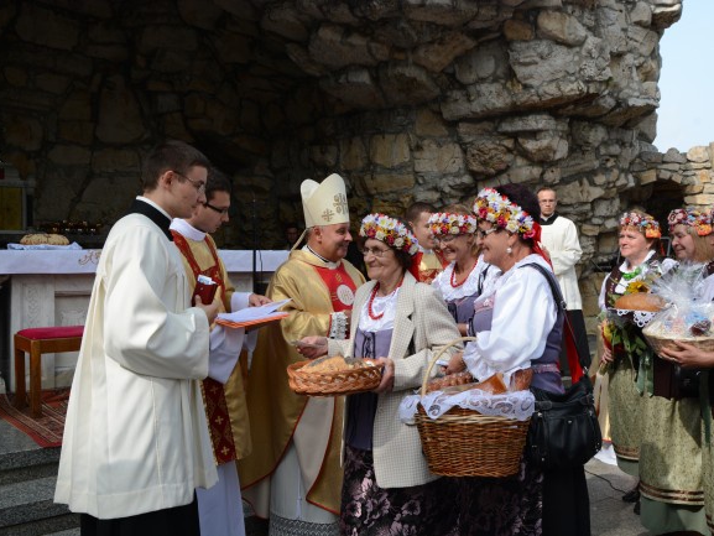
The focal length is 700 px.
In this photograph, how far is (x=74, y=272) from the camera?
5.91m

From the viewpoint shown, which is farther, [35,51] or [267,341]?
[35,51]

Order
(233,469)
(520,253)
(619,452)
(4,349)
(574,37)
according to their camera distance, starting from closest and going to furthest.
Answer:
(520,253)
(233,469)
(619,452)
(4,349)
(574,37)

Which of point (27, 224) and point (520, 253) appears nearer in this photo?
point (520, 253)

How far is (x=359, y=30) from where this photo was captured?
834 cm

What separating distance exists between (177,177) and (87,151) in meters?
8.63

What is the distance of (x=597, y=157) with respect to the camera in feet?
31.0

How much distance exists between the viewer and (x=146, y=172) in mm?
2670

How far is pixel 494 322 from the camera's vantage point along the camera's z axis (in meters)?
2.75

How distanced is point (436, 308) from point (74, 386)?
1.55 meters

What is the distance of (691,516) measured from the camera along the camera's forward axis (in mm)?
4003

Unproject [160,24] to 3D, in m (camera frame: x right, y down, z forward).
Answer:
(-2.85, -3.53, 10.17)

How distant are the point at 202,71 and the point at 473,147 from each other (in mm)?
4461

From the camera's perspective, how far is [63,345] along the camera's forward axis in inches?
199

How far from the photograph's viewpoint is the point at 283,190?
36.4ft

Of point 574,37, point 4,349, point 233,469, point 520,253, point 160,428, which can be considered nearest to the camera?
point 160,428

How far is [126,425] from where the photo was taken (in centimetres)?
235

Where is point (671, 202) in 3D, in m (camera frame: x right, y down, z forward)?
(5.80, -1.21, 13.05)

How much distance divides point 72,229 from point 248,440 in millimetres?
5695

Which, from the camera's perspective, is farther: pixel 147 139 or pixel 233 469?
pixel 147 139

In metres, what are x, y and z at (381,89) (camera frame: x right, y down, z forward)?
(0.31, -2.26, 8.93)

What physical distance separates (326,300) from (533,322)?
1559 millimetres

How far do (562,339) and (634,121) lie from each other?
7902mm
